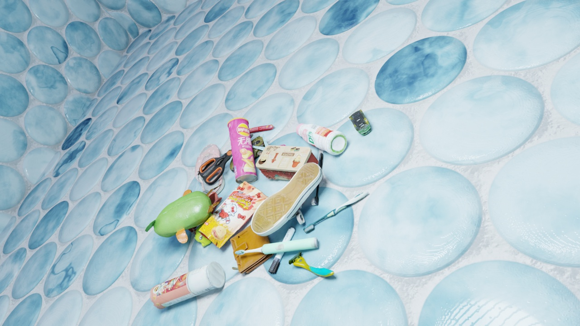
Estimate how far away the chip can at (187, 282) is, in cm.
113.8
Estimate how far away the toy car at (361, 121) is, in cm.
117.1
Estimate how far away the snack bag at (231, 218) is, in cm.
122.4
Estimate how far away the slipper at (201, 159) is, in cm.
147.1
